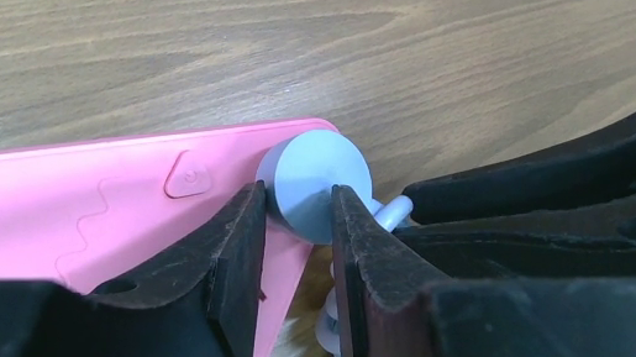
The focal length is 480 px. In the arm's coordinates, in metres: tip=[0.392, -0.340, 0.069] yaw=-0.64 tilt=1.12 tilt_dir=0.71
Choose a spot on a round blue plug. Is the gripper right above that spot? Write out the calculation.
Round blue plug: at (315, 188)
Spot straight below the gripper: (298, 194)
Error right in the image ≈ 0.004 m
Error up in the image ≈ 0.001 m
Image right, in the arm's axes = (cos(yaw), sin(yaw)) = (cos(-0.64), sin(-0.64)) = (0.802, -0.597)
Image up, in the arm's axes = (-sin(yaw), cos(yaw)) = (0.597, 0.802)
Move = error right × image right + error up × image up = 0.004 × (0.802, -0.597) + 0.001 × (0.597, 0.802) = (0.004, -0.002) m
Goal = tip + move = (0.392, -0.340) + (0.004, -0.002) = (0.396, -0.342) m
Distance to move = √(0.004² + (-0.002)²) = 0.004 m
Lined up (within 0.02 m)? 0.004 < 0.02, so yes
